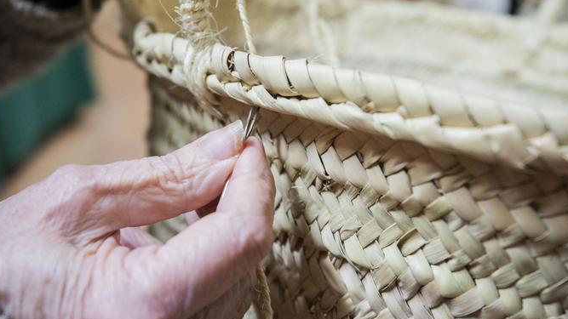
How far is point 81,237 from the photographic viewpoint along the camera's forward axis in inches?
11.4

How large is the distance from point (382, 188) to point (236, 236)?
0.26 feet

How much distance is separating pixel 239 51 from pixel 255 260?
11 cm

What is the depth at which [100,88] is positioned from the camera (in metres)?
1.92

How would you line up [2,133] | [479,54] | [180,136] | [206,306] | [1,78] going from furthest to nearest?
[2,133] > [479,54] > [1,78] > [180,136] > [206,306]

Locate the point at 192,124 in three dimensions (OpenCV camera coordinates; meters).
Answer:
(-0.07, -0.02, 0.42)

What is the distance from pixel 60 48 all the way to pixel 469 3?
79cm

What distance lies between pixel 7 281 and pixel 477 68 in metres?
0.65

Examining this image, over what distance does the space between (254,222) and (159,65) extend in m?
0.16

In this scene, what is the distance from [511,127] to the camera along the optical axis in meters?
0.26

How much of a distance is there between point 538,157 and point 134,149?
762 mm

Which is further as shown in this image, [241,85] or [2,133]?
[2,133]

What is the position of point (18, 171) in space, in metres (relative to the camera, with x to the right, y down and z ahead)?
(-0.70, 0.03, 1.52)

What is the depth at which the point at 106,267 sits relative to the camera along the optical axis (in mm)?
276

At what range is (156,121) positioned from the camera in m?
0.50

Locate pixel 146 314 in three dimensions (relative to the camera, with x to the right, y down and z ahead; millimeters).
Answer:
(-62, 69, 266)

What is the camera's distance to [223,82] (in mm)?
326

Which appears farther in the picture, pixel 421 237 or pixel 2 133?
pixel 2 133

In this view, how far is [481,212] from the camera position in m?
0.29

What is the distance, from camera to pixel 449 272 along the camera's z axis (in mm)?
311

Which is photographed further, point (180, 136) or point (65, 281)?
point (180, 136)

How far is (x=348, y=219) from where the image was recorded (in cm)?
33

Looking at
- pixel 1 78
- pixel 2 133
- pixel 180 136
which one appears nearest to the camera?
pixel 180 136
